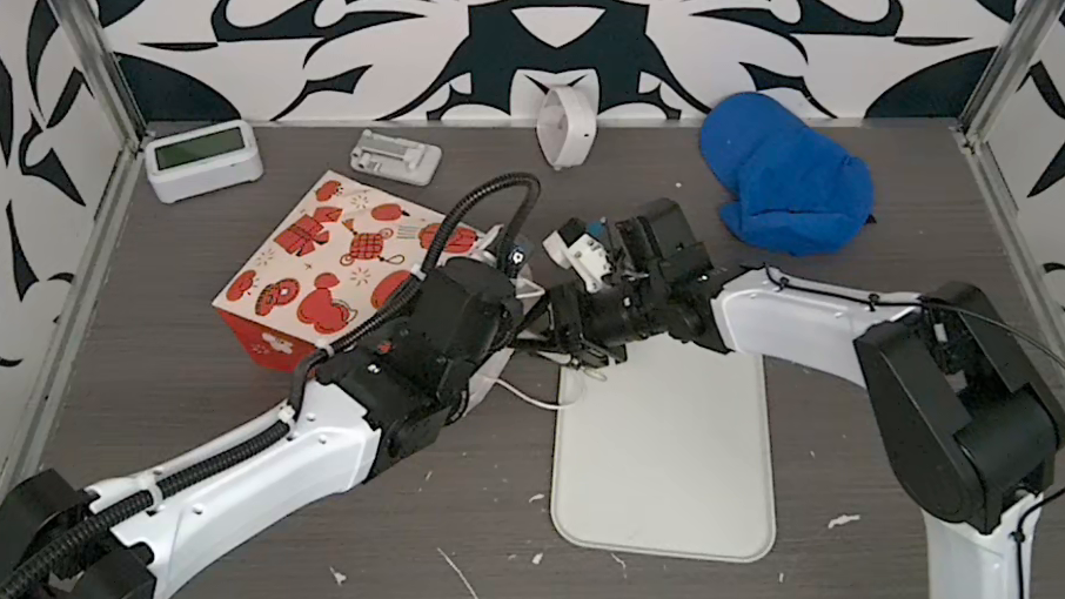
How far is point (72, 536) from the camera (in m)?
0.47
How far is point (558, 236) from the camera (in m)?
0.93
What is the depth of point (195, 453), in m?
0.51
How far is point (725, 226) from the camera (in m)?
1.11
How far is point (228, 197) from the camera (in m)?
1.14
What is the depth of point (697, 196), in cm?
114.5
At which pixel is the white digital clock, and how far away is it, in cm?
(179, 167), 112.0 cm
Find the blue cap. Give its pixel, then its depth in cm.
(777, 173), 112.2 cm
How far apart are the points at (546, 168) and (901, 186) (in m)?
0.48
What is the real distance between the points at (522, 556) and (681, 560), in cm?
15.2
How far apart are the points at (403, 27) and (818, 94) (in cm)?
58.1
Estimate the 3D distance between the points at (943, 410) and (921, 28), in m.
0.76
